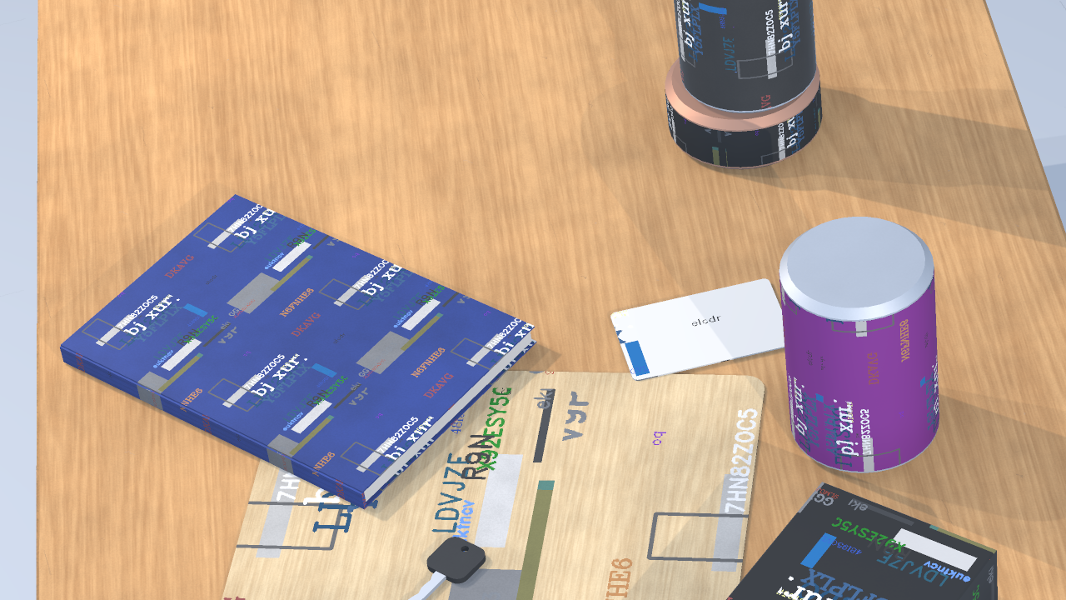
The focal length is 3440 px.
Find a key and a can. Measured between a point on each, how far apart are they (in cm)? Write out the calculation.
Key: at (451, 564), depth ~ 167.4 cm
Can: at (860, 343), depth ~ 163.4 cm
Gap across the image ~ 22.3 cm
Depth gap = 167.4 - 163.4 = 4.0 cm
Distance = sqrt(gap across the image**2 + depth gap**2) = sqrt(22.3**2 + 4.0**2) = 22.7 cm
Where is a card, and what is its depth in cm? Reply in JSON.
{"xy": [699, 329], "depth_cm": 178.4}
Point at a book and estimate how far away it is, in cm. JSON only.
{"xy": [300, 348], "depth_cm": 178.9}
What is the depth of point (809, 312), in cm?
163.3
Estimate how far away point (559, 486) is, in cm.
171.1
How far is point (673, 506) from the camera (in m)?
1.693
